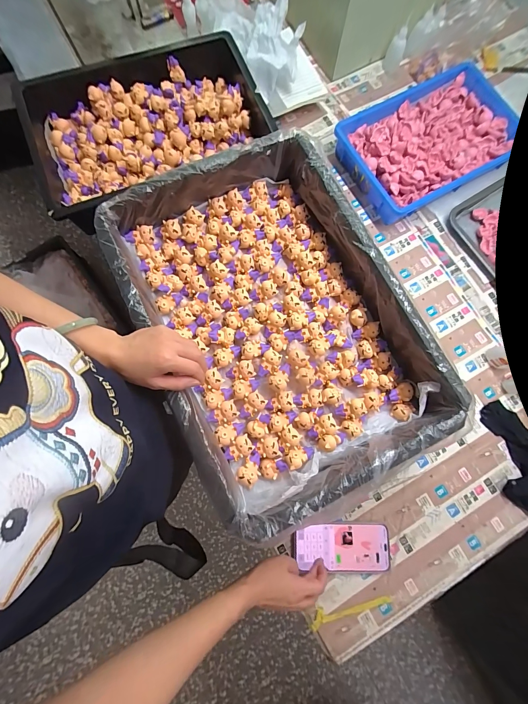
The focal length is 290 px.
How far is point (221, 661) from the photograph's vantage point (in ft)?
3.578

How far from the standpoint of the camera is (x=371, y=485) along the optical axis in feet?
1.171

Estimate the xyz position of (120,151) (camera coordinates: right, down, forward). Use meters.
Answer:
(-0.302, -0.424, 0.602)

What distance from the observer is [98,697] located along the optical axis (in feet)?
0.796

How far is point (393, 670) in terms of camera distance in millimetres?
1115

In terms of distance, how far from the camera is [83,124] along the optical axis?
625 millimetres

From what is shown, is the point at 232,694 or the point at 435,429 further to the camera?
the point at 232,694

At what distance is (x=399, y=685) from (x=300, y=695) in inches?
15.16

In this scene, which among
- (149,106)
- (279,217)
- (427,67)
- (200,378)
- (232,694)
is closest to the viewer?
(200,378)

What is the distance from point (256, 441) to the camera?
1.438 feet

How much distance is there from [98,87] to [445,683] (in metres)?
2.209

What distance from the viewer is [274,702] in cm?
107.6

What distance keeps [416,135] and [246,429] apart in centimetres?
74.7

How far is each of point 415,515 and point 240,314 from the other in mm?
472

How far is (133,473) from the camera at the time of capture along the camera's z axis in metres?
0.293

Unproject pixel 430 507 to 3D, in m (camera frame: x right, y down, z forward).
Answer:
(0.299, 0.279, 0.514)

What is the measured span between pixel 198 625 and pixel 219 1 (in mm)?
1160

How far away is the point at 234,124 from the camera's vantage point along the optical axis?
1.970 ft

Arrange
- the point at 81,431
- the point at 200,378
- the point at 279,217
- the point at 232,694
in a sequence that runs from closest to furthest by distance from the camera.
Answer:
the point at 81,431, the point at 200,378, the point at 279,217, the point at 232,694

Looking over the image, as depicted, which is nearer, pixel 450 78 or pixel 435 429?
pixel 435 429

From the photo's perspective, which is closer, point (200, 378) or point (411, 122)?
point (200, 378)

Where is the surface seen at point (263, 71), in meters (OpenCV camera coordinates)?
(-0.001, -0.596, 0.606)

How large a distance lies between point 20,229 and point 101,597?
1786 millimetres
